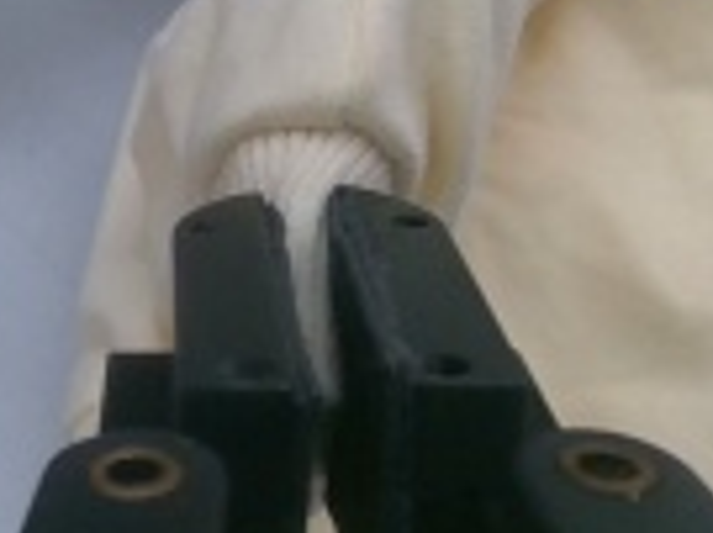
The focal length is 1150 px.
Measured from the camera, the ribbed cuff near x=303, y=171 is 13 cm away.
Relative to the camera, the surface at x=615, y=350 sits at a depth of 21 cm.
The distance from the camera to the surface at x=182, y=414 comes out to 8 cm.
